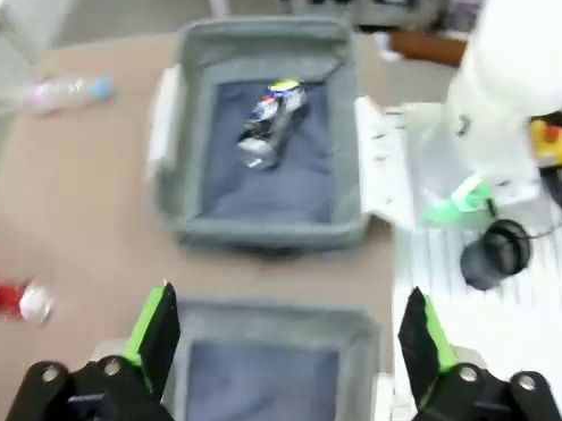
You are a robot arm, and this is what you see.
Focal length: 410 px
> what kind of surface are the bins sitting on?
They're on a plain tan or light brown tabletop.
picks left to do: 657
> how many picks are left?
There are 657 picks left to do.
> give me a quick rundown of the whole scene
Two grey bins with dark fabric-like bottoms sit on a tan surface, the farther one holding a shiny dark and silver item and the nearer one only partly in view. A clear bottle with a blue cap and a red and white item are off to the left, and a white robot arm is on the right. Black gripper fingers with green strips show at the bottom edge.
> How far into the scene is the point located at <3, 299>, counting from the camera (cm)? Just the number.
43.1
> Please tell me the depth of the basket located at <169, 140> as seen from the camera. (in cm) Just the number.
44.0
